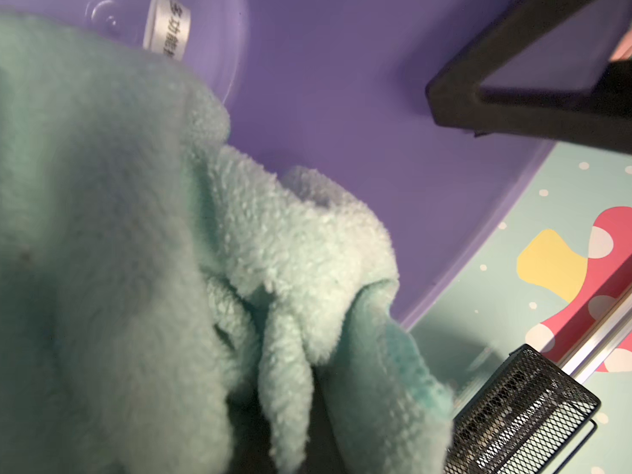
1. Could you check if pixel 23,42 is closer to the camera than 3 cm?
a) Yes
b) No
b)
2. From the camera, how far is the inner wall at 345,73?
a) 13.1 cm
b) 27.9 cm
a)
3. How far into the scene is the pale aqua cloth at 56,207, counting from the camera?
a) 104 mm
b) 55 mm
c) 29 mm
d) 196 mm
b)
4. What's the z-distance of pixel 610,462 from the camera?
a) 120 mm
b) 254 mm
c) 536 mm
c)
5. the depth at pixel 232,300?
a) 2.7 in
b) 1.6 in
a)
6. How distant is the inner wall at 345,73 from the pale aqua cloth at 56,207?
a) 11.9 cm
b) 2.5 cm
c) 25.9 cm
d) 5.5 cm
a)
